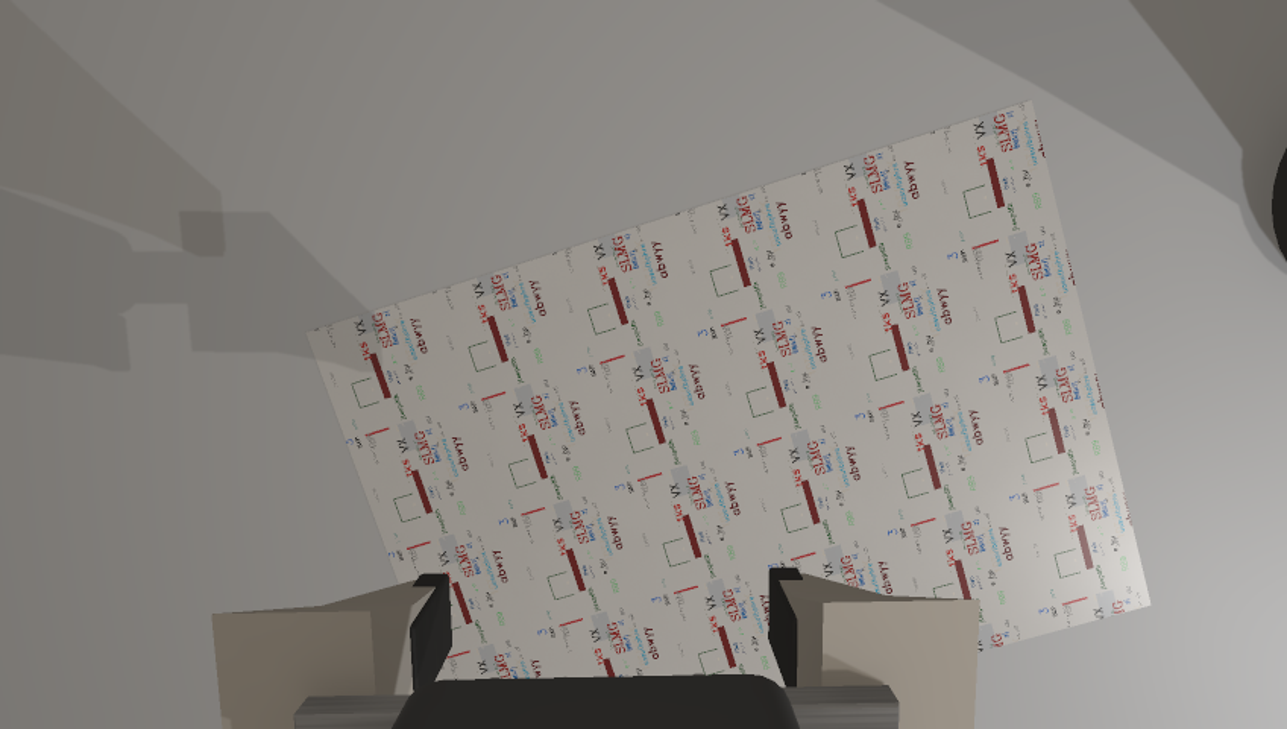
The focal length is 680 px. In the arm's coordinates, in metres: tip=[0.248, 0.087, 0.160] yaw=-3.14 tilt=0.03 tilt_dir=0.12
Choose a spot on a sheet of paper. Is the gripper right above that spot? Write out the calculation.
Sheet of paper: pixel (752, 419)
Going straight down, the gripper lands at: (631, 471)
Error right in the picture ≈ 0.050 m
Error up in the picture ≈ 0.022 m
Picture right, in the arm's axes = (cos(yaw), sin(yaw)) = (cos(-3.14), sin(-3.14)) = (-1.000, -0.002)
Picture up, in the arm's axes = (-sin(yaw), cos(yaw)) = (0.002, -1.000)
Move = error right × picture right + error up × picture up = 0.050 × (-1.000, -0.002) + 0.022 × (0.002, -1.000) = (-0.050, -0.022) m
New position = tip + move = (0.248, 0.087) + (-0.050, -0.022) = (0.198, 0.065) m
Distance to move = √((-0.050)² + (-0.022)²) = 0.055 m
Lined up (within 0.02 m)? 0.055 ≥ 0.02, so no
